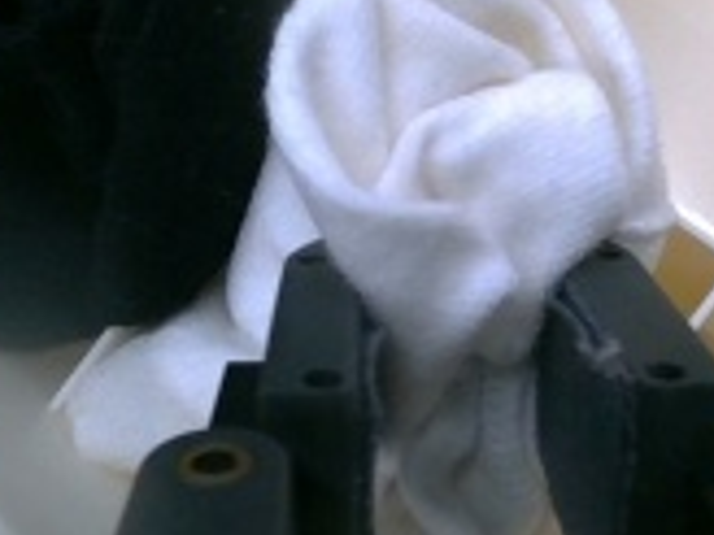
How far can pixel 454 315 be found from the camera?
89mm

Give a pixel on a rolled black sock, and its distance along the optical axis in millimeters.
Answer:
(45,15), 100 millimeters

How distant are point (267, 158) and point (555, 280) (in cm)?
3.1

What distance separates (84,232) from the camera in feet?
0.398

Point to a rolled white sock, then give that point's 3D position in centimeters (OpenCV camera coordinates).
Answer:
[459,145], at (1.0, -1.1, 8.8)

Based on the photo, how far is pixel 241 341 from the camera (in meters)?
0.098

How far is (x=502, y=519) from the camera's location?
0.318ft

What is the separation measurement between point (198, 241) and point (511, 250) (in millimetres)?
36

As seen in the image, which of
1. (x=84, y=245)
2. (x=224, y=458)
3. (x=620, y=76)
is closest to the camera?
(x=224, y=458)

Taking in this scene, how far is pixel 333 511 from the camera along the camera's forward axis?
74 millimetres

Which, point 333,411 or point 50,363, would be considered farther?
point 50,363

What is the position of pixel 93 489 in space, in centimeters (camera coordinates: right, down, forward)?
(-3.0, 2.5, 10.9)

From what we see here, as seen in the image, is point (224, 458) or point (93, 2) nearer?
point (224, 458)

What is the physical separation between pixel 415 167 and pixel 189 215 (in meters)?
0.032

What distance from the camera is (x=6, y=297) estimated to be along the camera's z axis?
12.3 cm

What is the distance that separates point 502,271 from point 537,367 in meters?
0.012

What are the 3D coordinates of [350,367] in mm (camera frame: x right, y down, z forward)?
(0, 8, 75)

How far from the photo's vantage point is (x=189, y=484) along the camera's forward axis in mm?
67

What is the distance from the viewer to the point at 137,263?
0.112 m
